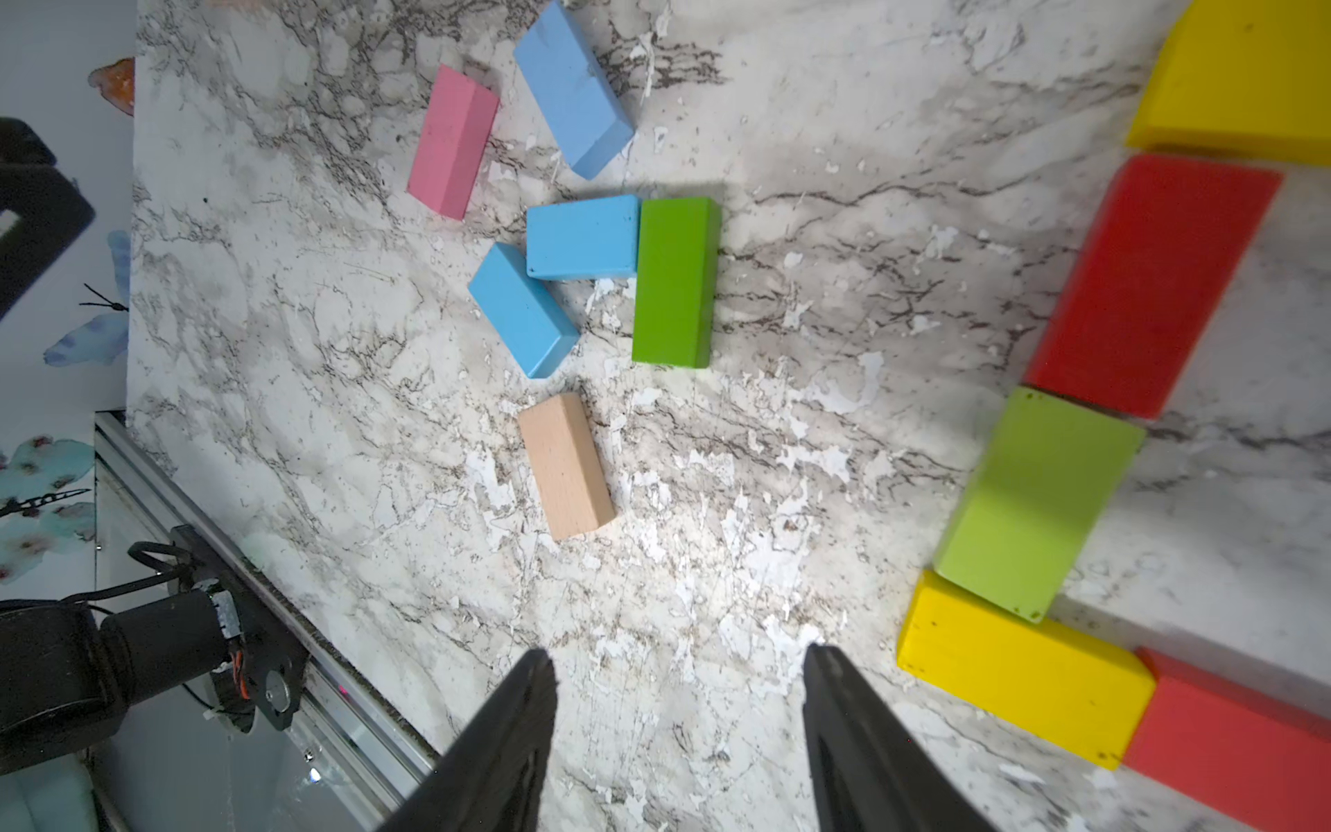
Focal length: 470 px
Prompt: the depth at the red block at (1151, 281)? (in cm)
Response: It's about 12 centimeters away.

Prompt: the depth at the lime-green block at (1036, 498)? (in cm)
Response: It's about 14 centimeters away.

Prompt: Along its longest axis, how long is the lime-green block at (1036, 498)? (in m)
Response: It's about 0.06 meters long.

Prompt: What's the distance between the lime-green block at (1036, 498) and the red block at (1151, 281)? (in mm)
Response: 61 millimeters or so.

